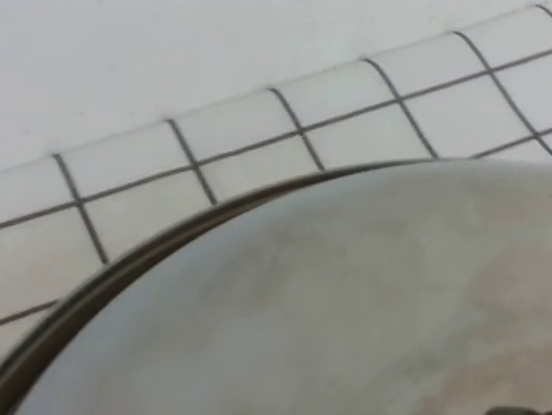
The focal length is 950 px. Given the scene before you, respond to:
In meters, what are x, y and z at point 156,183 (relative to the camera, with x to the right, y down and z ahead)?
(-0.054, -0.011, 0.434)

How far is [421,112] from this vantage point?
466mm

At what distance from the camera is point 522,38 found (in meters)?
0.483

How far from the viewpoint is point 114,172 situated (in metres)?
0.428

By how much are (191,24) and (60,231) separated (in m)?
0.103

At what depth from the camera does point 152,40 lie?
0.389 meters

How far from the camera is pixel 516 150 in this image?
17.72 inches

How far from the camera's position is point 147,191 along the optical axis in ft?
1.408

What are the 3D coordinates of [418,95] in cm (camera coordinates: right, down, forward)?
(7.1, -5.6, 47.3)

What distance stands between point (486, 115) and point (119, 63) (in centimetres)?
18.3

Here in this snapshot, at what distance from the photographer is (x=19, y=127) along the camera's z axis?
0.389 m

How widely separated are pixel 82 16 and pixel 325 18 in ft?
0.358

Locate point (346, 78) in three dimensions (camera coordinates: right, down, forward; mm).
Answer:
(34, -62, 461)

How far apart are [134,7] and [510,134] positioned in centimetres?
19.1

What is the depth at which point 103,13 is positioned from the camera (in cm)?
37.0

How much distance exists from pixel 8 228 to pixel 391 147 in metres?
0.176

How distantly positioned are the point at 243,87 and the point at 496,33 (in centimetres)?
13.8

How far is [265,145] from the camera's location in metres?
0.450
